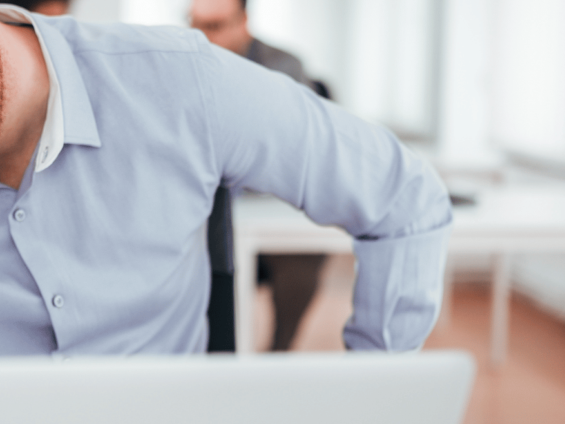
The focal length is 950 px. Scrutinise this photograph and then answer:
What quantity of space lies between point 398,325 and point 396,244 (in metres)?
0.10

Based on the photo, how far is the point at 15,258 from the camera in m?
1.04

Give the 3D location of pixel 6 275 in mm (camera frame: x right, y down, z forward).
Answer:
(-311, 72, 1046)

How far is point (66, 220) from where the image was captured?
1.07 meters

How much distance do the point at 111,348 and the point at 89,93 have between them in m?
0.30

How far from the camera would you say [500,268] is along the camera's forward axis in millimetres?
3559

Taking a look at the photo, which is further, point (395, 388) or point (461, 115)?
point (461, 115)

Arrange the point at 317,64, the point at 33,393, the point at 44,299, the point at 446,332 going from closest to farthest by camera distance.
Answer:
the point at 33,393, the point at 44,299, the point at 446,332, the point at 317,64

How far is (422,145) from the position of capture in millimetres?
5092

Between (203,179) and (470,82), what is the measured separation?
4049 millimetres

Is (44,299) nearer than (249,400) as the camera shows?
No

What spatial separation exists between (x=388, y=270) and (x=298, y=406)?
71 cm

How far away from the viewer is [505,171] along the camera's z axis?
15.0 feet

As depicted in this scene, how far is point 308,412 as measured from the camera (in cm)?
50

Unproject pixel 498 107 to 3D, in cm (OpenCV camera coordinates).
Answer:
(109, -53, 496)

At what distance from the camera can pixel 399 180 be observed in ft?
3.97

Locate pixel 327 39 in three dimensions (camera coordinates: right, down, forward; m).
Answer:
(0.22, -0.88, 4.87)

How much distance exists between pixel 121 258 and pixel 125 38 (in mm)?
270

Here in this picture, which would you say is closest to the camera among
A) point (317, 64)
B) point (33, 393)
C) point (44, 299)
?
point (33, 393)

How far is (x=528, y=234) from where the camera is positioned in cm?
247

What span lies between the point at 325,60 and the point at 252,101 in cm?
381

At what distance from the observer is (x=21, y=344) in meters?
1.07
